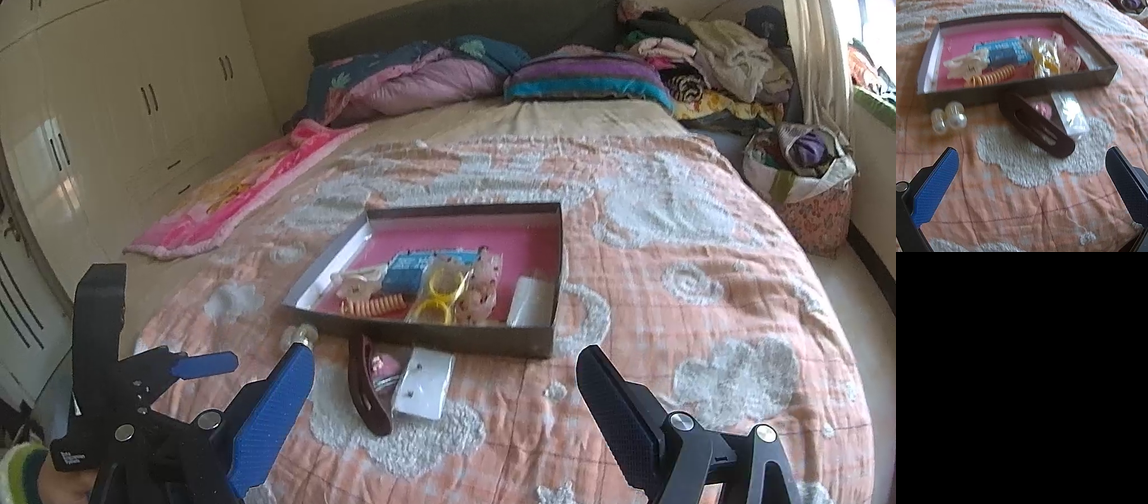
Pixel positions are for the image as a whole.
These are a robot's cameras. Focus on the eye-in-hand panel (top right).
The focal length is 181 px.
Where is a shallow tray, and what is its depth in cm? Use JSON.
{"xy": [1101, 78], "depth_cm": 27.3}
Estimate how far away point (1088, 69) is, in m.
0.281
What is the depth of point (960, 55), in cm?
30.9
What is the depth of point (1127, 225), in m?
0.160
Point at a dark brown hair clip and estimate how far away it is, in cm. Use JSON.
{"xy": [1035, 129], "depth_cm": 20.5}
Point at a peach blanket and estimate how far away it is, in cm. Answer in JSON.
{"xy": [1031, 206], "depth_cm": 16.4}
